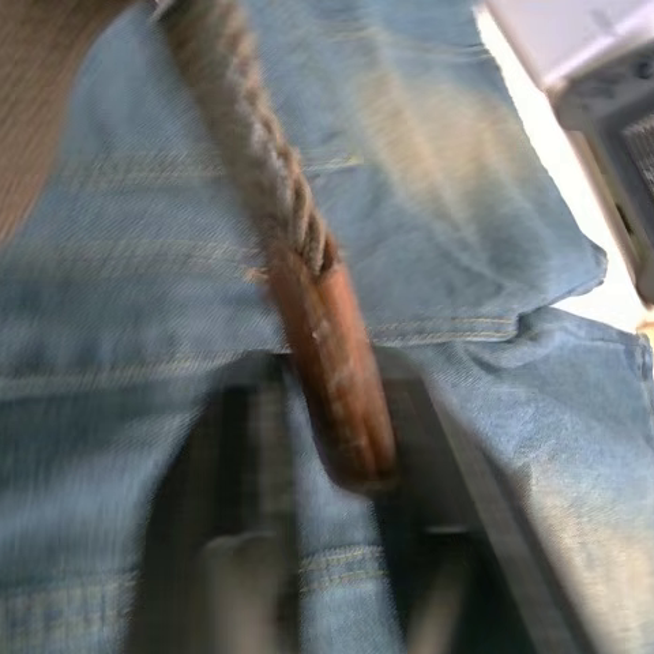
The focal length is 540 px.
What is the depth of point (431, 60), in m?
0.365
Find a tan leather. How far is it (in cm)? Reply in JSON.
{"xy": [323, 323], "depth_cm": 7.0}
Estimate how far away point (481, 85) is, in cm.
39.5
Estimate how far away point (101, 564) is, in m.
0.141
